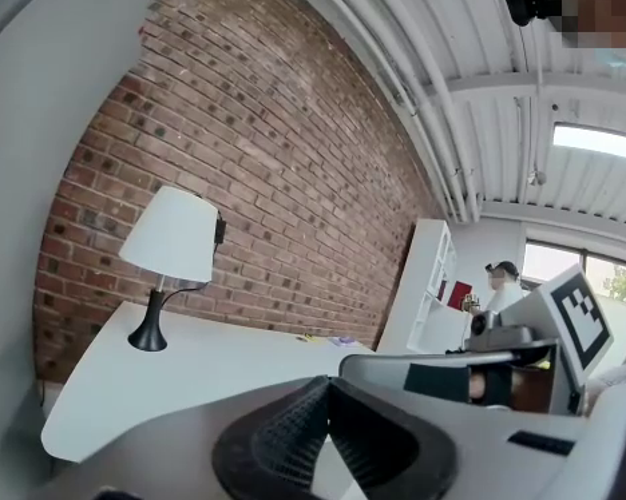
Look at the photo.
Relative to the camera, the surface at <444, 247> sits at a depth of 1.70m.
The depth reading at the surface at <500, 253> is 2.14m.
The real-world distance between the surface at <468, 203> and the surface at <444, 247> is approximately 1.04m.
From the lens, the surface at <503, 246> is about 2.14m away.
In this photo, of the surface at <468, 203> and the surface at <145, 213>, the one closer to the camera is the surface at <145, 213>.
